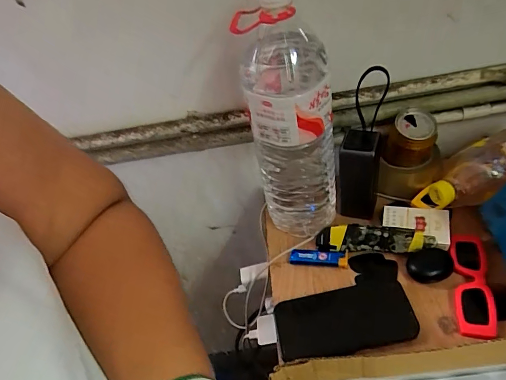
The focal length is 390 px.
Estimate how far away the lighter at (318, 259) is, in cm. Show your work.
Opposite edges: (289, 257), (347, 260)
Actual size parallel to the image plane ≈ 8.3 cm
Size in the image = √((347 − 289)² + (260 − 257)²) = 58 px
Distance from the camera = focal length × actual size ÷ size in the image = 390 × 8.3 ÷ 58 = 55.8 cm
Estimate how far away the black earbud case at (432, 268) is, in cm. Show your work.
Opposite edges: (405, 266), (453, 266)
Actual size parallel to the image plane ≈ 6.3 cm
Size in the image = 453 − 405 = 48 px
Distance from the camera = focal length × actual size ÷ size in the image = 390 × 6.3 ÷ 48 = 51.2 cm
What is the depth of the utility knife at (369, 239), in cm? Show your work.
Opposite edges: (316, 237), (433, 240)
Actual size parallel to the image plane ≈ 16.2 cm
Size in the image = √((433 − 316)² + (240 − 237)²) = 117 px
Distance from the camera = focal length × actual size ÷ size in the image = 390 × 16.2 ÷ 117 = 54.0 cm
